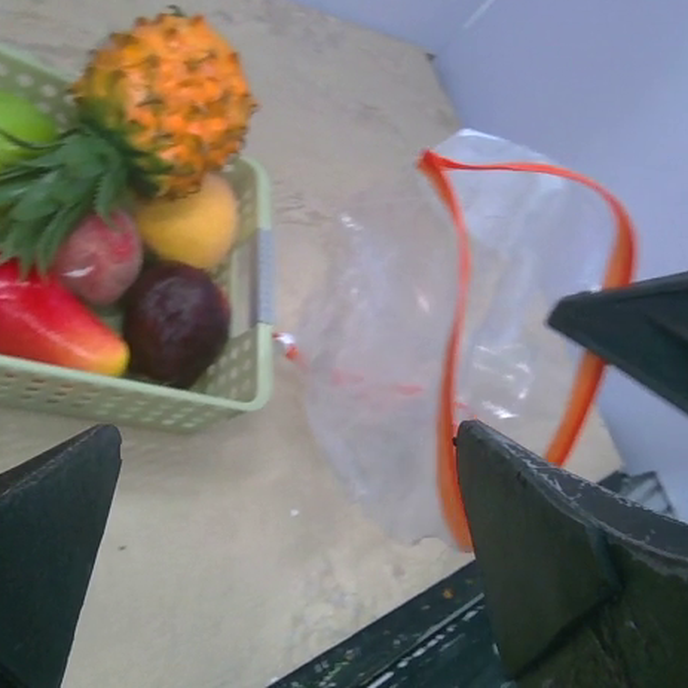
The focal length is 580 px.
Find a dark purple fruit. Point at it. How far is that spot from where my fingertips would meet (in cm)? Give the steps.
Where the fingertips would meet: at (286, 434), depth ≈ 14.8 cm
Dark purple fruit: at (177, 317), depth ≈ 36.9 cm
Forward = object depth − fingertip depth = 36.9 − 14.8 = 22.1 cm
Right of the fingertips ≈ -8.2 cm
Down from the fingertips ≈ -3.7 cm
Total distance = √(forward² + right² + down²) = √(22.1² + (-8.2)² + (-3.7)²) = 23.9 cm
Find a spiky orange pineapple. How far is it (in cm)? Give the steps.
Position in the image: (164, 100)
Edges: (2, 252), (228, 44)
Size in pixels = √((228 − 2)² + (252 − 44)²) = 307 px
Actual size ≈ 17.5 cm
Distance from the camera = focal length × actual size / size in pixels = 580 × 17.5 / 307 = 33.1 cm
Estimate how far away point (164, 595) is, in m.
0.36
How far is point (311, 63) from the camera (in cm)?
71.5
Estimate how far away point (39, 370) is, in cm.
28.8
